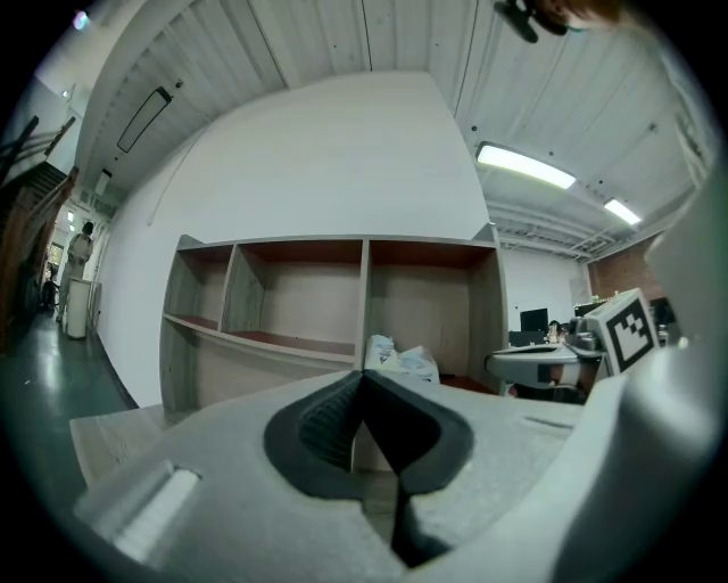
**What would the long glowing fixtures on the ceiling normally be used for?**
They are used to light up the room.

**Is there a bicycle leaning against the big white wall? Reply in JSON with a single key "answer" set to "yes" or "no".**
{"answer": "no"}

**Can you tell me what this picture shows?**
A fisheye view over a gripper with black-lined jaws shows a mostly empty wooden shelf unit against a white wall in a large indoor space, with a corridor on the left and a work area on the right.

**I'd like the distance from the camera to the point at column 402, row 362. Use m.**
In this image, the depth of the point at column 402, row 362 is roughly 0.282m.

